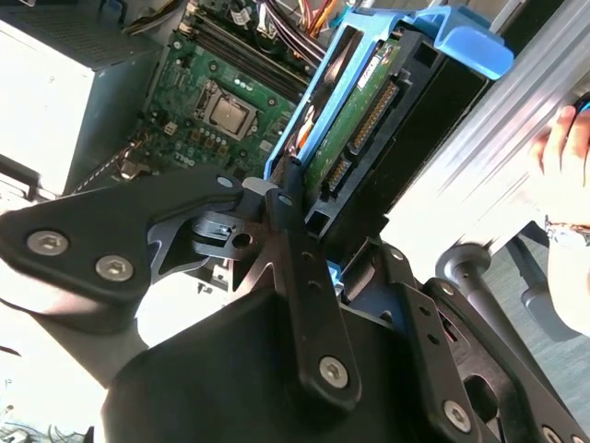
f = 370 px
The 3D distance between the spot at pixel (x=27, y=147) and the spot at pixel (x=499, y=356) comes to 375 millimeters.
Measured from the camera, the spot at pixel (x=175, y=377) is 58 millimeters away.
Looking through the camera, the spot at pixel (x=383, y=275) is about 112 millimeters away.
